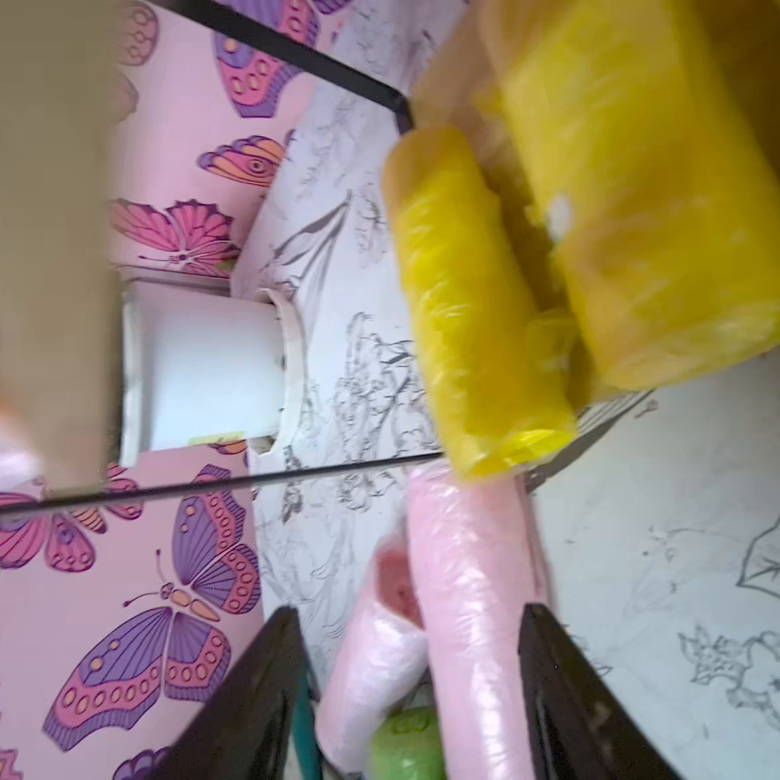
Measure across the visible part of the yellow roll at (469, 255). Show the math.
Real size ≈ 13.8 cm
Endpoints: (439, 127), (520, 463)
Size in the image = √((520 − 439)² + (463 − 127)²) = 346 px
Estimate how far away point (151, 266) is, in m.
0.621
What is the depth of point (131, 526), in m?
0.538
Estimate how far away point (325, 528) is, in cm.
38.3
